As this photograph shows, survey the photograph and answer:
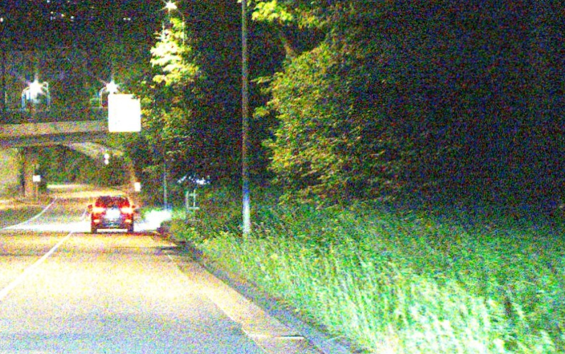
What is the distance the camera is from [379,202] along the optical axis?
111 ft

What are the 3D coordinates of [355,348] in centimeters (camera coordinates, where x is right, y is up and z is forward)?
(68, -157, 2138)

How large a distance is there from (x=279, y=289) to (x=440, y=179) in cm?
286

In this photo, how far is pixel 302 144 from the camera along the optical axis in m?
45.2

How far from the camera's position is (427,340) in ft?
57.1

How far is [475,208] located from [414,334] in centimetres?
1197

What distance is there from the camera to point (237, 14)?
192ft

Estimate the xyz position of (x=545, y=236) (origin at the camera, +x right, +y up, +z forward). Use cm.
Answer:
(272, -61, 2409)

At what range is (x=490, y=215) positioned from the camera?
97.7 ft

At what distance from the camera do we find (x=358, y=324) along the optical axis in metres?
22.5

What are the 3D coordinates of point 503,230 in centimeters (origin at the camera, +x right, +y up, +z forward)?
(273, -66, 2873)

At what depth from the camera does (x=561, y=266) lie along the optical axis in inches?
886

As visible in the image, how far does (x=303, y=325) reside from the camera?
27174 mm

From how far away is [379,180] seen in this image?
35.0m
